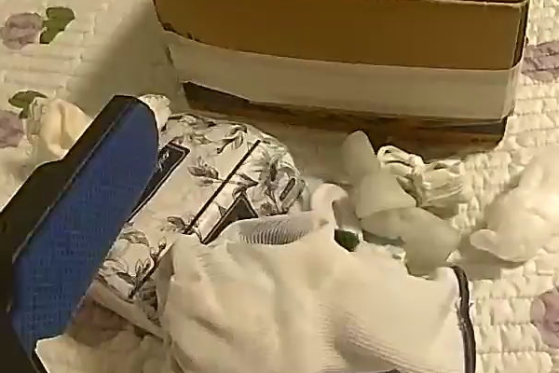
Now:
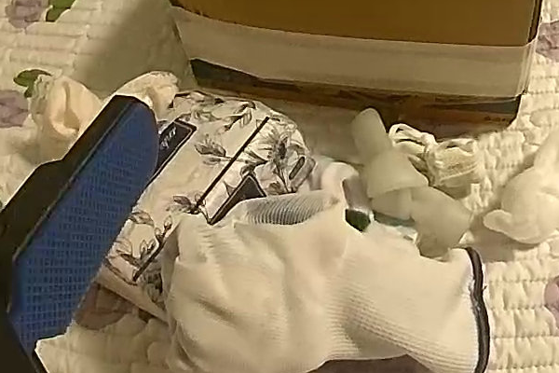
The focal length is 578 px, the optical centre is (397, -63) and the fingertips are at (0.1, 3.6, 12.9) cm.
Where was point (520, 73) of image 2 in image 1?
[506, 95]
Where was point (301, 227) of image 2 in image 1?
[292, 246]
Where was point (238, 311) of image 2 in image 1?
[231, 327]
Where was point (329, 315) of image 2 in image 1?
[319, 331]
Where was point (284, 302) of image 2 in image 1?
[276, 319]
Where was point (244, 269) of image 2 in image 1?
[237, 286]
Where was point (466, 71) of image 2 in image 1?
[453, 93]
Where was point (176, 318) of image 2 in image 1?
[171, 334]
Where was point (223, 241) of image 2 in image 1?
[216, 261]
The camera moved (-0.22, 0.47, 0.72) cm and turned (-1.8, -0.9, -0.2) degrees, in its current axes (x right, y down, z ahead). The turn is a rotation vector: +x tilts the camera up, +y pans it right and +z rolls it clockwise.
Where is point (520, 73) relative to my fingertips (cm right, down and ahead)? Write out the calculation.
In image 1: (506, 95)
Lens distortion: small
Corrected for the turn = (506, 95) rotated by (1.8, 0.9, 0.2) degrees = (514, 76)
Shift in x = 514 - 520 = -6 px, too small to triangulate
Depth ≈ 31.1 cm
Right of the camera ≈ 6.9 cm
Down from the camera ≈ 7.6 cm
From the fingertips = (right, down, depth) - fingertips = (6.9, 7.6, 31.1) - (0.1, 3.6, 12.9) = (6.8, 4.0, 18.2) cm
Between the fingers? no
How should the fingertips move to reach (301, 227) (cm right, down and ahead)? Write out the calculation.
In image 1: (292, 246)
Lens distortion: too large to triangulate
Depth ≈ 18.3 cm
Right of the camera ≈ -3.4 cm
Down from the camera ≈ 10.2 cm
From the fingertips = (right, down, depth) - fingertips = (-3.4, 10.2, 18.3) - (0.1, 3.6, 12.9) = (-3.5, 6.6, 5.4) cm
Between the fingers? no
